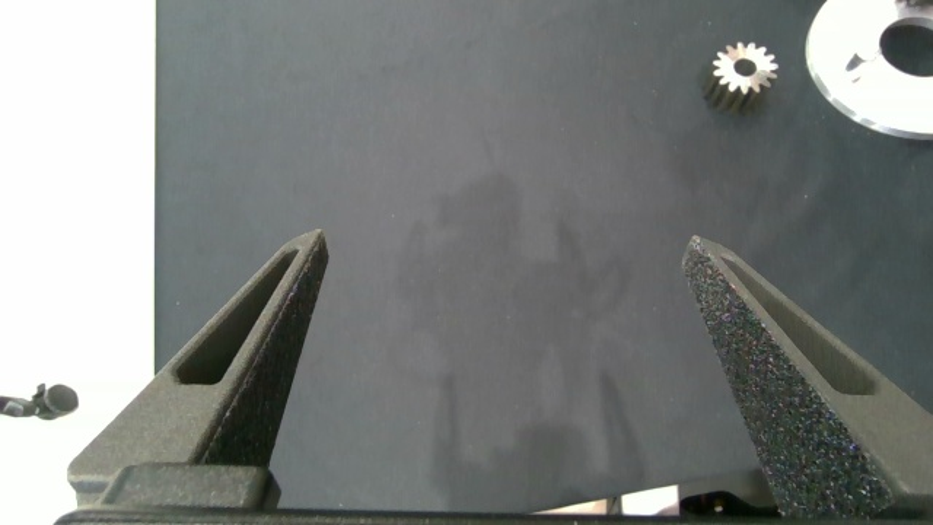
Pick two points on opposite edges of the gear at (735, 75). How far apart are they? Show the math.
True size ~ 3.8 cm
Edge pixels: (713, 67), (766, 87)
Size in pixels = sqrt((766 - 713)**2 + (87 - 67)**2) = 57 px
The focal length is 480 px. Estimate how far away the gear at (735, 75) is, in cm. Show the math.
Depth = focal length * true size / size in pixels = 480 * 3.8 / 57 = 32.0 cm
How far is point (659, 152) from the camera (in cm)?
34.5
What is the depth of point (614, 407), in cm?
30.2
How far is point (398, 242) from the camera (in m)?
0.35
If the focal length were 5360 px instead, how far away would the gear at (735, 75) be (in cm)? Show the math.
Depth = focal length * true size / size in pixels = 5360 * 3.8 / 57 = 357.3 cm
